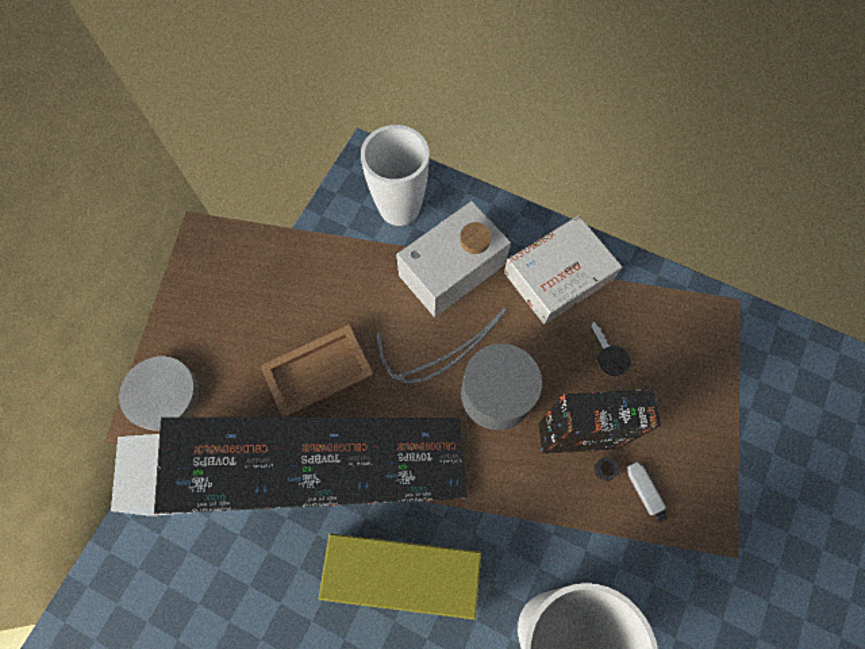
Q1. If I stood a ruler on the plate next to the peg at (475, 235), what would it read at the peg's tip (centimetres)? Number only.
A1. 0.8

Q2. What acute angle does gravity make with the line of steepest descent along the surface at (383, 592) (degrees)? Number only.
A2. 90

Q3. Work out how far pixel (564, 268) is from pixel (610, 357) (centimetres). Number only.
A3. 8.2

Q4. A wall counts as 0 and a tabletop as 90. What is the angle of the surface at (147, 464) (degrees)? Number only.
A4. 90

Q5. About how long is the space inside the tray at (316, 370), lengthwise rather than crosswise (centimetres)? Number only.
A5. 6.5

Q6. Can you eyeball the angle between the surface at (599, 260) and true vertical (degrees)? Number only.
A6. 90

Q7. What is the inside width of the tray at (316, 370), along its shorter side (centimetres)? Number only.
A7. 3.5

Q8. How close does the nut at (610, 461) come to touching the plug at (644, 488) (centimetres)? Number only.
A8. 0.9

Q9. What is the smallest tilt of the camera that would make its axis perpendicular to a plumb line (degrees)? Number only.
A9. 70

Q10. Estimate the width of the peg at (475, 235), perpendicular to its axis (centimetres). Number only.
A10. 2.5

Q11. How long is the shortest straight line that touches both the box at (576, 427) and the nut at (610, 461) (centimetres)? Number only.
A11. 0.6

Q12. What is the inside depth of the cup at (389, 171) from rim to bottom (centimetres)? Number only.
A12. 7.9

